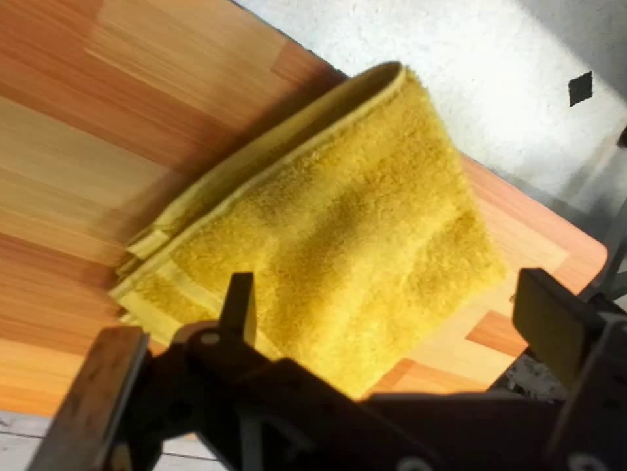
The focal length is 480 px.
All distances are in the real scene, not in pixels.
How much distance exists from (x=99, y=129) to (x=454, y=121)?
0.80 m

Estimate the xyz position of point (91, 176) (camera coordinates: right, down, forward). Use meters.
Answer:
(-0.097, -0.026, 0.208)

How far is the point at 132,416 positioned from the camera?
0.09 m

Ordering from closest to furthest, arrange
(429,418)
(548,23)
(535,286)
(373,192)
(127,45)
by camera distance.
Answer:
(429,418), (535,286), (127,45), (373,192), (548,23)

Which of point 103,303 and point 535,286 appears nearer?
point 535,286

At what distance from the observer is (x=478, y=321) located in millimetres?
331

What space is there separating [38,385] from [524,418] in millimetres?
253

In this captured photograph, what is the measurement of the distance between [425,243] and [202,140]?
13.1 cm

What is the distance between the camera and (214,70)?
7.91 inches

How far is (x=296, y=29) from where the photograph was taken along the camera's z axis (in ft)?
2.44

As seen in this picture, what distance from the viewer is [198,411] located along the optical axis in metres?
0.10

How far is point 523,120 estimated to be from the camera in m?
0.94

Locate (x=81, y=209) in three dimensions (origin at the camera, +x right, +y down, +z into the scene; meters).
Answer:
(-0.104, -0.012, 0.213)

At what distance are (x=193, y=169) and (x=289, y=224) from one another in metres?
0.05

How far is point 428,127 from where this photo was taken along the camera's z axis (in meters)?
0.23

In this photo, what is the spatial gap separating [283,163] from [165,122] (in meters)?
0.05

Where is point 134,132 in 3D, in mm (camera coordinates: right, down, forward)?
(-77, -44, 204)

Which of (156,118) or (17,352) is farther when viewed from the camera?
(17,352)

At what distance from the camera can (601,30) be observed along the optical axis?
88.3 cm

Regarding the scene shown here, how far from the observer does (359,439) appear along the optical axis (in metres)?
0.07

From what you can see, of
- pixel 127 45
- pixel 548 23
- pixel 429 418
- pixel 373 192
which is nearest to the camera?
pixel 429 418

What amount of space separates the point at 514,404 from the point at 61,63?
19.2 centimetres

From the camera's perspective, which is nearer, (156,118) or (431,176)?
(156,118)
